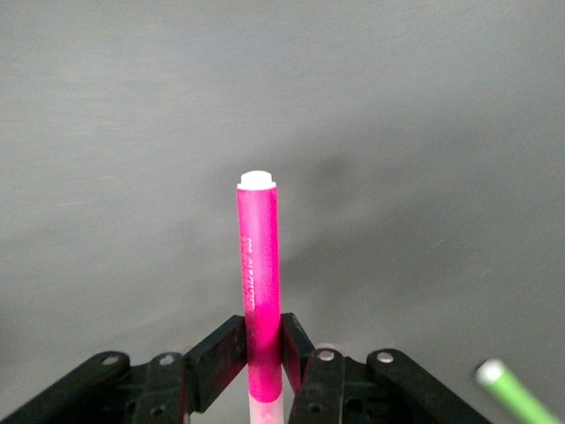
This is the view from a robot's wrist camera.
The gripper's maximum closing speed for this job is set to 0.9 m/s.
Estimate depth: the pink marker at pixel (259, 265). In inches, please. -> 5.2 inches
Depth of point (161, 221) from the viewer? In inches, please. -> 8.7 inches
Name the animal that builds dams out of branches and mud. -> The beaver builds dams out of branches and mud.
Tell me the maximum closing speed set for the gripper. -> The maximum closing speed is set to 0.9 m/s.
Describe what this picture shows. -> A black gripper holds a bright pink marker upright over a plain grey surface, with a blurry green, white-tipped object at the lower right.
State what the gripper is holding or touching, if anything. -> The gripper is holding a pink marker.
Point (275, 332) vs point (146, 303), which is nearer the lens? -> Point (275, 332)
